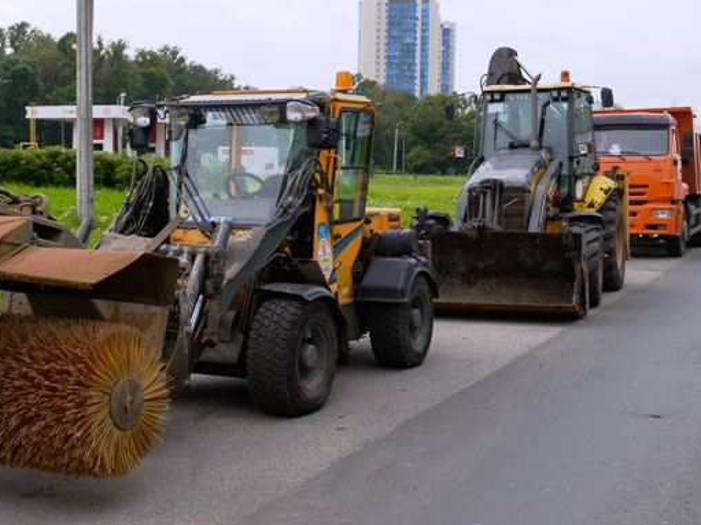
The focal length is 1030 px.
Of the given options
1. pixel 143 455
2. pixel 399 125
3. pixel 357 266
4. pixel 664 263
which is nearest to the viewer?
pixel 143 455

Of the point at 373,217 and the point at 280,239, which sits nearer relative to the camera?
the point at 280,239

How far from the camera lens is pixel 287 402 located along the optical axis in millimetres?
6833

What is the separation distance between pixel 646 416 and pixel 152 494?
12.3 feet

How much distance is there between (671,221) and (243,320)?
1517cm

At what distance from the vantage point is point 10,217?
5.34 m

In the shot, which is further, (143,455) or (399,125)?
(399,125)

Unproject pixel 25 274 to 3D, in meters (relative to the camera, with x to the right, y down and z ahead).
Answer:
(-1.57, 0.06, 4.89)

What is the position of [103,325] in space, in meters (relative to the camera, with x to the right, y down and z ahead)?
(-1.24, 0.32, 5.12)

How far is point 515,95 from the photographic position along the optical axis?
46.3ft

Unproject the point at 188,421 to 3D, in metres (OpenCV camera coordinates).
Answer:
(-1.09, 1.07, 6.91)

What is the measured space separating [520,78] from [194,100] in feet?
26.5

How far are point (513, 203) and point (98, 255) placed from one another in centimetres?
827

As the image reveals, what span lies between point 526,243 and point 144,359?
7215mm

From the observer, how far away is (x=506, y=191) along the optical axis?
12.7 metres

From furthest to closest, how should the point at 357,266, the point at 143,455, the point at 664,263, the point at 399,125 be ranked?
the point at 399,125, the point at 664,263, the point at 357,266, the point at 143,455

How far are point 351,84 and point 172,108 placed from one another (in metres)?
1.52

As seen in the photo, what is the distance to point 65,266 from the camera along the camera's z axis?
194 inches

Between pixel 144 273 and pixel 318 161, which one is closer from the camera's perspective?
pixel 144 273

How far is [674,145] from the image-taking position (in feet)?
66.3

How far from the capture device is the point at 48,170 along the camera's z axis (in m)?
25.2

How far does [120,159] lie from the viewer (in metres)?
25.1

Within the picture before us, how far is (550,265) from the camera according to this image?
11.6 meters
